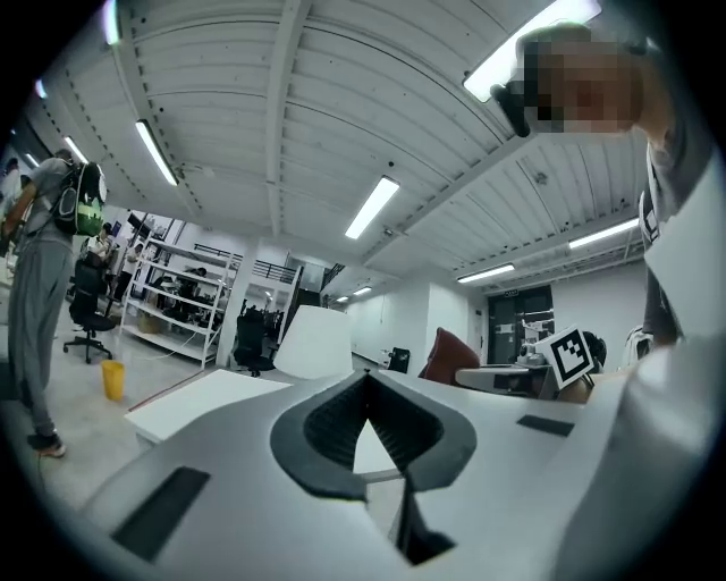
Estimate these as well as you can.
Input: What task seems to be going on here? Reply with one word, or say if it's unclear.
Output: Unclear
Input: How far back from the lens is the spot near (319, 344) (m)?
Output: The spot near (319, 344) has a depth from the camera of 0.41 m.
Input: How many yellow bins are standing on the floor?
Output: One
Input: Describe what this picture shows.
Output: A fisheye view past a gripper's dark jaws shows a bright workshop with white shelving, office chairs, a yellow bin and several people, one of them close by with a blurred face.
